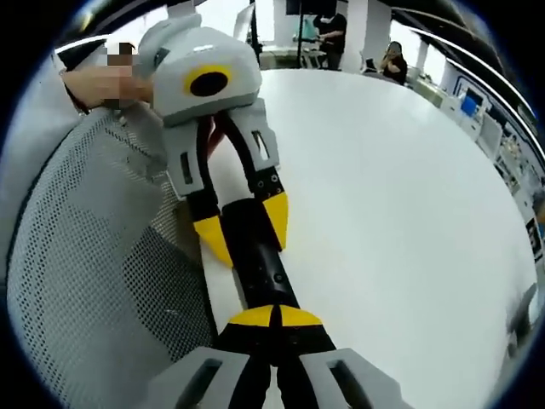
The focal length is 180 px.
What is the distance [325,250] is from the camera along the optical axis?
0.161 metres

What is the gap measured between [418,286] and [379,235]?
75 mm

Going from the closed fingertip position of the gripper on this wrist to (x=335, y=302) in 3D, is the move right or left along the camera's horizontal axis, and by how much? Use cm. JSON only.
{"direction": "right", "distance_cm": 4.1}

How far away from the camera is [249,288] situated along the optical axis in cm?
12.8

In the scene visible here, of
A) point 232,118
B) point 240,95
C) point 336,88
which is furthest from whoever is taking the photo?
point 336,88

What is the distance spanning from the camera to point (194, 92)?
0.253ft

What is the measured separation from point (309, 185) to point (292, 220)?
5.2 centimetres

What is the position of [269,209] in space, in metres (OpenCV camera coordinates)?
(-0.004, -0.006, 0.138)

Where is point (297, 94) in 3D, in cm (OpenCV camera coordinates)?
(5.8, -30.9, 36.9)

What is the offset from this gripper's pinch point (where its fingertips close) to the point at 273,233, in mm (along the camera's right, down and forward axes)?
(-12, -43, 20)

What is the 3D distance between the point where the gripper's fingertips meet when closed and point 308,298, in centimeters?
2.4

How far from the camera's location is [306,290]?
14.3cm

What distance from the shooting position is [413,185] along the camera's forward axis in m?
0.205

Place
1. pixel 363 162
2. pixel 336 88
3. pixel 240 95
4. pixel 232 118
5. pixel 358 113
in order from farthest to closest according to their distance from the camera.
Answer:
pixel 336 88, pixel 358 113, pixel 363 162, pixel 232 118, pixel 240 95

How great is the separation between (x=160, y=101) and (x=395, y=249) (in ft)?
0.778

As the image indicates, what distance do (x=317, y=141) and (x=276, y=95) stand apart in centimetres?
22.4

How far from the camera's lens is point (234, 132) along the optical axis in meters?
0.132

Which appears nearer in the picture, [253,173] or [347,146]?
[253,173]

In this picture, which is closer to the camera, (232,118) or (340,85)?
(232,118)

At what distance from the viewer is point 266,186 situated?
0.135 m

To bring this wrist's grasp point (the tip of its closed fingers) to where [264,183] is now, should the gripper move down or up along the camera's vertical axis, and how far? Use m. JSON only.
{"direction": "up", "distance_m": 0.081}

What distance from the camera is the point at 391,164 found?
8.91 inches

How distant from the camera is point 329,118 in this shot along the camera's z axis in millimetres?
294

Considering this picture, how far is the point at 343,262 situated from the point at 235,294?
0.332 ft

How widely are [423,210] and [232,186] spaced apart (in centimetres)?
25.5

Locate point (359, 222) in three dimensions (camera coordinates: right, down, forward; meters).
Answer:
(0.090, 0.005, 0.175)

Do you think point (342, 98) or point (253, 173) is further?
point (342, 98)
